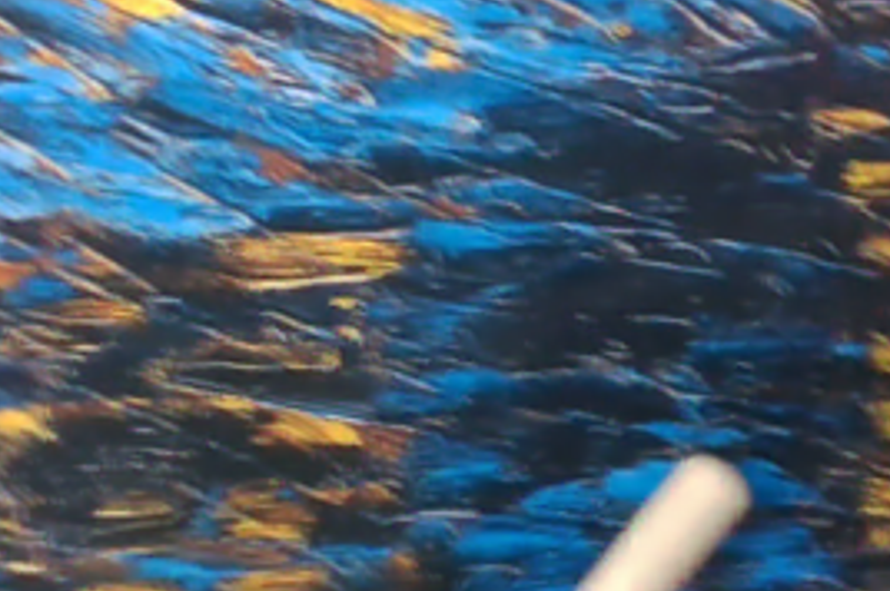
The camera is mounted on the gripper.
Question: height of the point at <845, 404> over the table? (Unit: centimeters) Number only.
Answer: 0.0

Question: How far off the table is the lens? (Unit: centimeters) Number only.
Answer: 28.7

